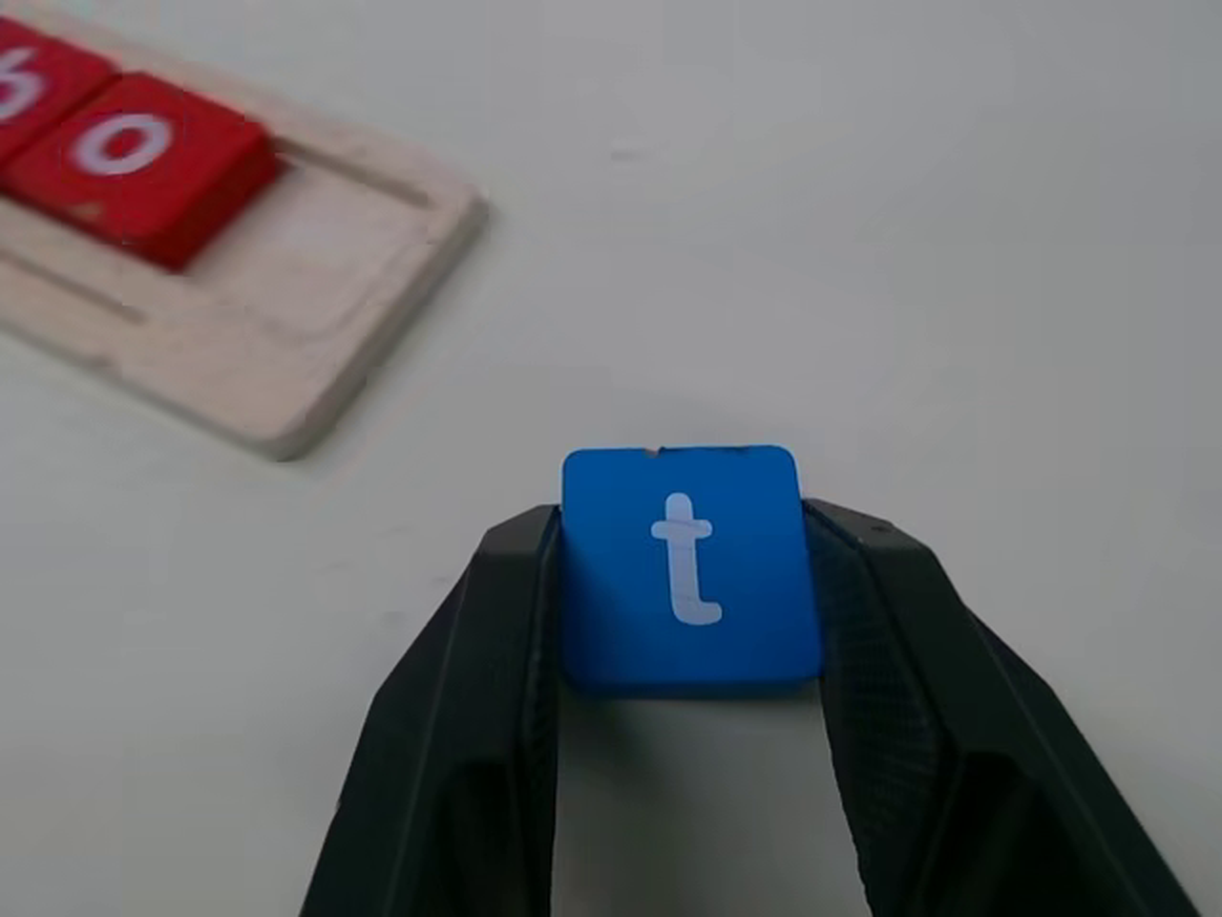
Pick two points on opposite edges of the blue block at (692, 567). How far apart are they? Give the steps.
Physical size: about 3.0 cm
Edges: (692, 449), (692, 694)
Apparent size = 694 - 449 = 245 px
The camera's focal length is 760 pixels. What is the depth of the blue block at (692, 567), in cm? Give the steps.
Depth = focal length * physical size / apparent size = 760 * 3.0 / 245 = 9.3 cm
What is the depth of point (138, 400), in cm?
11.2
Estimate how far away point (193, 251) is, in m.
0.12
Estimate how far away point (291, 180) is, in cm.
13.0
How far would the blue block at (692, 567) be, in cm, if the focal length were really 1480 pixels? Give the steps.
Depth = focal length * physical size / apparent size = 1480 * 3.0 / 245 = 18.1 cm
